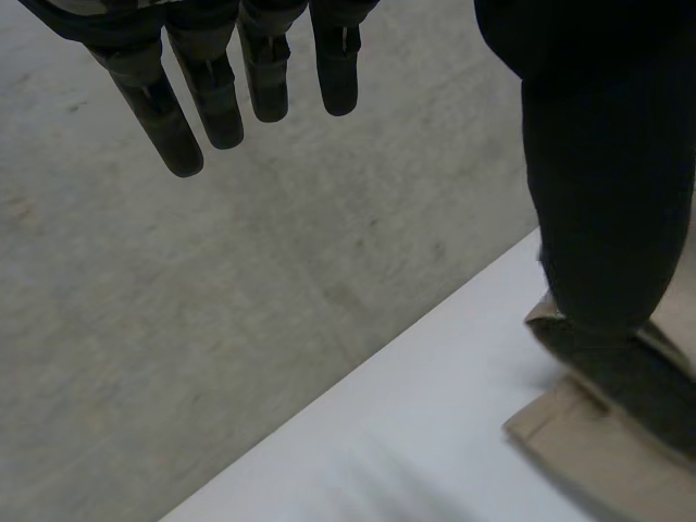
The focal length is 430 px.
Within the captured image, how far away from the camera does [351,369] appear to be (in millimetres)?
632

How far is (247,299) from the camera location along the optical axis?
0.586m

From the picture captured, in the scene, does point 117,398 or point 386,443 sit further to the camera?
point 117,398

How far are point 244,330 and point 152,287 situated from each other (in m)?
0.129

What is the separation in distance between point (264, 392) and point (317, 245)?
0.717 feet

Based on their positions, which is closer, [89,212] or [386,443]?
[386,443]

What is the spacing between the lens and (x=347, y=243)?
2.101 feet

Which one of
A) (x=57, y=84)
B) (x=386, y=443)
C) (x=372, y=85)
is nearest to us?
(x=386, y=443)

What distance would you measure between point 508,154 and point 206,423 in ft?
2.130

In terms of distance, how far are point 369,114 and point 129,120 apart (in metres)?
0.338

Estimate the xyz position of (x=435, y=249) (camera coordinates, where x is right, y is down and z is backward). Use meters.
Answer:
(0.140, -0.024, -0.692)

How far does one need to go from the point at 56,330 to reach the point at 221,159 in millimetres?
294

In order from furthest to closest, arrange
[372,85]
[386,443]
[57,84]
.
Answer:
[372,85]
[57,84]
[386,443]

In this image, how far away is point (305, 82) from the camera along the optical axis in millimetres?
629

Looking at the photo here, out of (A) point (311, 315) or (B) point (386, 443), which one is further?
(A) point (311, 315)

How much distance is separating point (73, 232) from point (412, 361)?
45.2cm

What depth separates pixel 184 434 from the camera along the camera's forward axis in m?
0.549

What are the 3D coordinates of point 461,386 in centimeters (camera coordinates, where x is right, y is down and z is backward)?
(11.6, 12.5, -43.7)

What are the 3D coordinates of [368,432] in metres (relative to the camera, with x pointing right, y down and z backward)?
(0.021, 0.182, -0.462)

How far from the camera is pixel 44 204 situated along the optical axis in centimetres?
50.9

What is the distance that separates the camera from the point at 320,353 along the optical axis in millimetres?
618

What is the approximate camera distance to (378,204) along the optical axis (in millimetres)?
661

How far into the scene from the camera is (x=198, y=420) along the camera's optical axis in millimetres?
556
